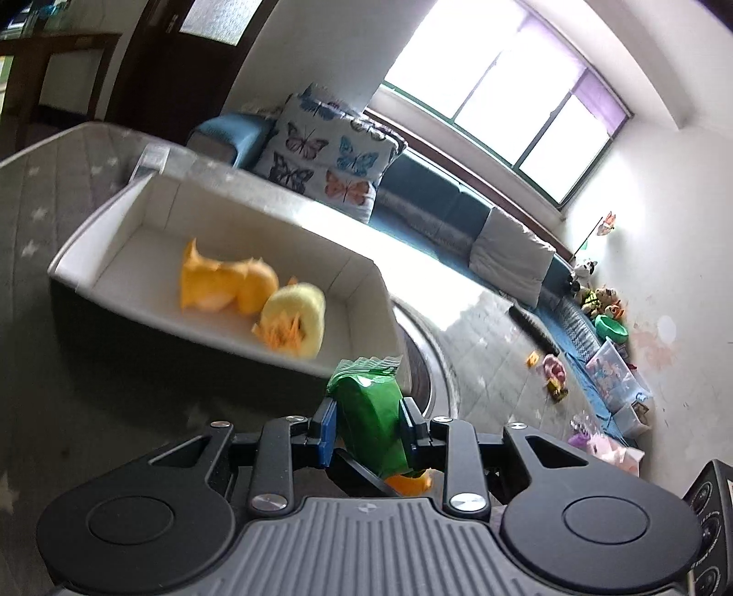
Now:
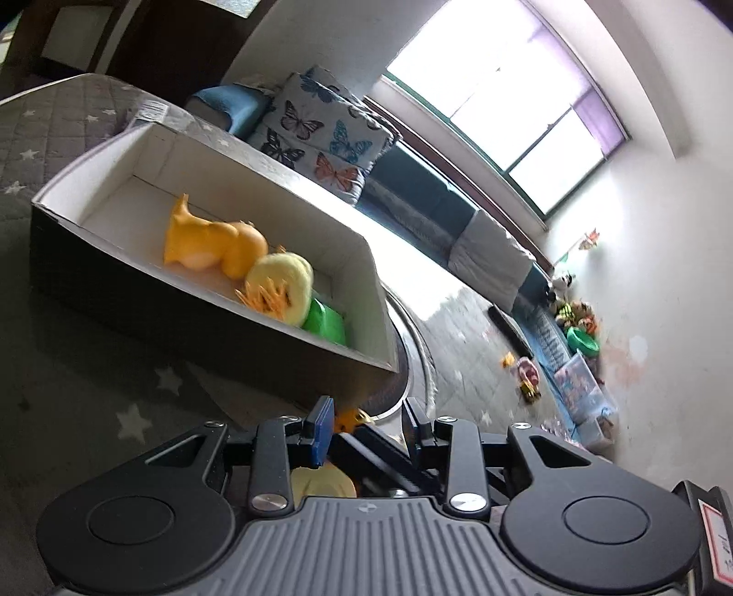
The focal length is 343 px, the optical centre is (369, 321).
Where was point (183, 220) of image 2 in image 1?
[193, 267]
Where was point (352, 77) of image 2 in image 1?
[350, 91]
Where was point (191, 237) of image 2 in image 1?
[203, 281]
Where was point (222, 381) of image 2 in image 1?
[246, 414]
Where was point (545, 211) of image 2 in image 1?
[560, 200]
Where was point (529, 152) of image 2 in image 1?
[536, 144]
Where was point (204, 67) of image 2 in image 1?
[203, 98]
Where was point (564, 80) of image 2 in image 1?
[560, 67]
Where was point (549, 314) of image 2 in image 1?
[575, 304]
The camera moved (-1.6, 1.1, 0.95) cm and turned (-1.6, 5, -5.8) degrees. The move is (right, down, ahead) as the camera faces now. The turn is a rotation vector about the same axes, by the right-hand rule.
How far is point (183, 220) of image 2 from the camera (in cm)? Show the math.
Match in image 1: (193, 267)
Lens distortion: too large to triangulate
Estimated depth ~ 22.5 cm
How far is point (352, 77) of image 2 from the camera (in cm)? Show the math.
Match in image 1: (350, 91)
Lens distortion: too large to triangulate
Estimated depth ~ 157.3 cm
